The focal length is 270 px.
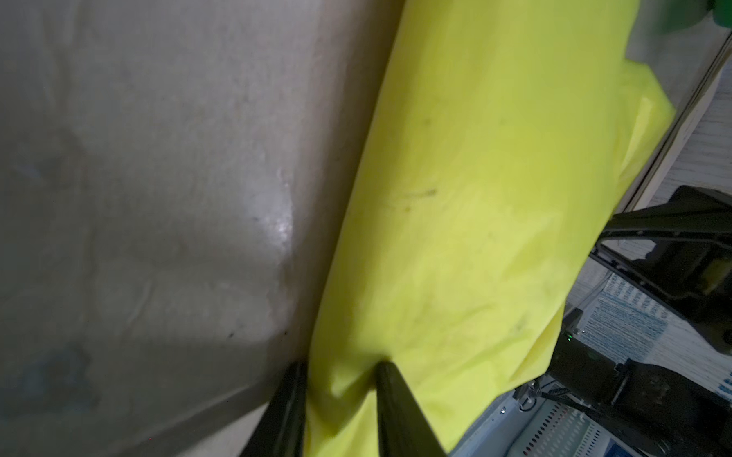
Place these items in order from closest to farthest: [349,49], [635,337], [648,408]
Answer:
[349,49]
[648,408]
[635,337]

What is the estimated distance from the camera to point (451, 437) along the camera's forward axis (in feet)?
0.520

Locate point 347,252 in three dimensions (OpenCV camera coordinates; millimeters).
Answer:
(-5, 6, 76)

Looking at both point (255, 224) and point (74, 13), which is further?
point (255, 224)

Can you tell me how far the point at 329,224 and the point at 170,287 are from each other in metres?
0.039

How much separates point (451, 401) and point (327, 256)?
0.104 meters

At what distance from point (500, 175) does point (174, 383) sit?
0.098 meters

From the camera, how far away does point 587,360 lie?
399mm

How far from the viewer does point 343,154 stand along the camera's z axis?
6.9cm

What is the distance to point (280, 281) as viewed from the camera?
0.074m

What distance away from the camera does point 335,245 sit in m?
0.081

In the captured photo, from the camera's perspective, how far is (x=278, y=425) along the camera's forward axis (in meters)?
0.067

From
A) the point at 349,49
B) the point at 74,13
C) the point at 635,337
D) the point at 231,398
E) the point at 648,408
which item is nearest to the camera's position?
the point at 74,13

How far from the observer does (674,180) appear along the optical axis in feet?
1.773

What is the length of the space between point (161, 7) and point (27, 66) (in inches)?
0.76

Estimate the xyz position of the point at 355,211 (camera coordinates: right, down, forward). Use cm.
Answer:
(-0.3, -0.4, 7.4)

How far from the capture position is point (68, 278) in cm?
4.5

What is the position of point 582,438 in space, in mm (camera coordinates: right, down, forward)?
(450, 410, 612)

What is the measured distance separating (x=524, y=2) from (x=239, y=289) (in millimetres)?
91

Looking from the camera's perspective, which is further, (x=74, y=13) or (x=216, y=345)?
(x=216, y=345)

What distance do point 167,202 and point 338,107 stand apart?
40 mm

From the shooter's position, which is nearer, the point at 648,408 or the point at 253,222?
the point at 253,222

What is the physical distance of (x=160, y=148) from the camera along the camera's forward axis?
4.6cm
